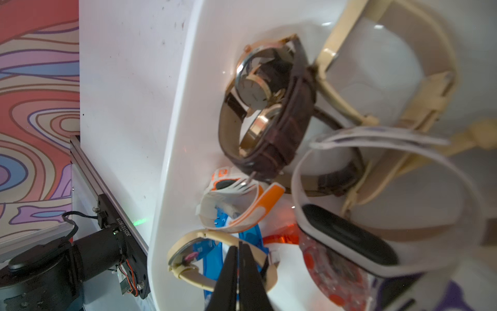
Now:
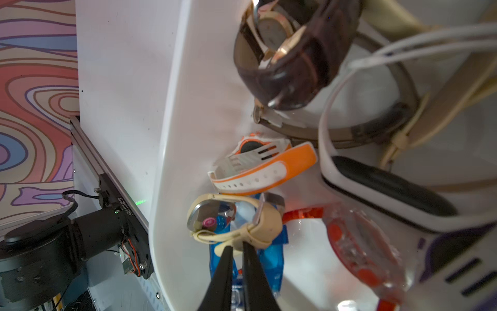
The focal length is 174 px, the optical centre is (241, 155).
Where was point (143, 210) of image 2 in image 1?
[142, 232]
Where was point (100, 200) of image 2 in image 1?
[99, 220]
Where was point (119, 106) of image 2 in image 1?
[119, 132]
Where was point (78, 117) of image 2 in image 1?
[78, 137]
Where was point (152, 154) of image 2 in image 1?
[150, 179]
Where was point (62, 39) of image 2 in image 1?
[65, 65]
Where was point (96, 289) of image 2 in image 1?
[92, 307]
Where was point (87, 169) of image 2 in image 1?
[86, 189]
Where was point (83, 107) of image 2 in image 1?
[84, 129]
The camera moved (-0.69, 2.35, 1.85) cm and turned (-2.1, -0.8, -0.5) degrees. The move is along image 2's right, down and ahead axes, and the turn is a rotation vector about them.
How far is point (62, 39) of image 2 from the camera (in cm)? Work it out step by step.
In image 1: (65, 65)
Lens distortion: small, but non-square pixels can throw off triangulation
Depth by eye ~ 34.6 cm
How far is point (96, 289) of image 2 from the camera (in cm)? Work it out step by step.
In image 1: (92, 307)
Lens distortion: small, but non-square pixels can throw off triangulation
Depth by eye ~ 52.6 cm
